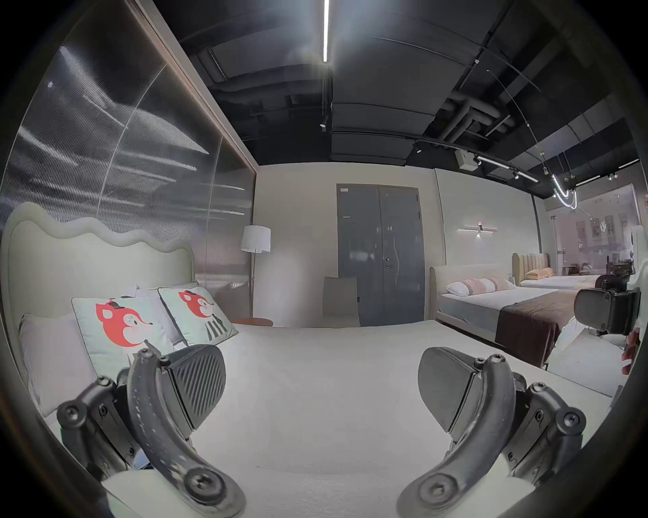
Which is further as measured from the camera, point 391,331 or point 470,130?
point 470,130

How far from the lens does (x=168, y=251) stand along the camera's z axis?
1.10 meters

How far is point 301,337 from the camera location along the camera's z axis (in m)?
1.12

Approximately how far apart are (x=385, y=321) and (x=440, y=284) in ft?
3.50

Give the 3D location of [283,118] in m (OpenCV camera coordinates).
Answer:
(-0.766, -2.633, 2.928)

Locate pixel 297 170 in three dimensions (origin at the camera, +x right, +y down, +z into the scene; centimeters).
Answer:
(-46.4, -150.3, 301.5)

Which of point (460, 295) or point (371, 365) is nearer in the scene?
point (371, 365)

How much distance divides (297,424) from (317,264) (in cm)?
254.1

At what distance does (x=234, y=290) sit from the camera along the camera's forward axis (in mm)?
2281

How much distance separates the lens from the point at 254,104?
247.2 centimetres

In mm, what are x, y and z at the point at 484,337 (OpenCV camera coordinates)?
(1736, 862, 1491)

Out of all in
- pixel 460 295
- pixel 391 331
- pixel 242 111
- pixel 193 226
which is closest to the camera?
pixel 391 331

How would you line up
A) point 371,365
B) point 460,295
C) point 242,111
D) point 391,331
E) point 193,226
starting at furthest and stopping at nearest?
1. point 242,111
2. point 460,295
3. point 193,226
4. point 391,331
5. point 371,365

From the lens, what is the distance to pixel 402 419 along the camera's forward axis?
14.78 inches

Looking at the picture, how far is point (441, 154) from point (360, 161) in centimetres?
180.3

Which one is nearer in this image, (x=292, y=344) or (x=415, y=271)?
(x=292, y=344)

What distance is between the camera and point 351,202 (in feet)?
9.77

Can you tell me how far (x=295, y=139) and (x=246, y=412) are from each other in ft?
12.29

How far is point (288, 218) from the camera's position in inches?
116.13

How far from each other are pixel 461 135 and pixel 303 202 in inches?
146.69

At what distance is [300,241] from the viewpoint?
2920mm

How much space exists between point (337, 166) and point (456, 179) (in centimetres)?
238.0

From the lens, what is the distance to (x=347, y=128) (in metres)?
2.20
